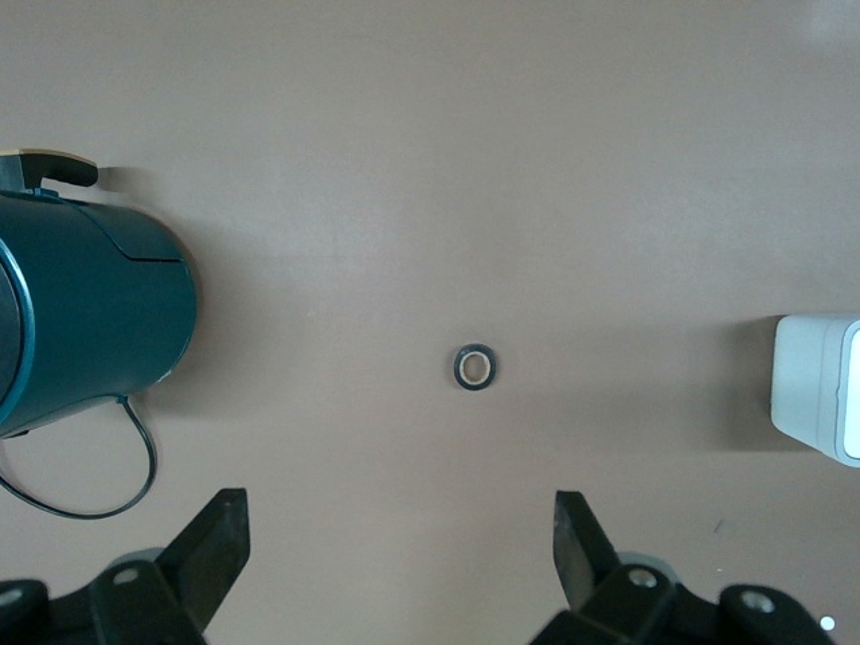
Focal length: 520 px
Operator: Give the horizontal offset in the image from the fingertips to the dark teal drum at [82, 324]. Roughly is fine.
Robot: left: 29 cm
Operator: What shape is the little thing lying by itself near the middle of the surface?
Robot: A round ring
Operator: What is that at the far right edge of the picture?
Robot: It's a pale, whitish box-like object with rounded corners, partly cut off by the edge of the frame.
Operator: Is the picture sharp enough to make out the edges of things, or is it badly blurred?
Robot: It's reasonably sharp, with the edges of things easy to make out.
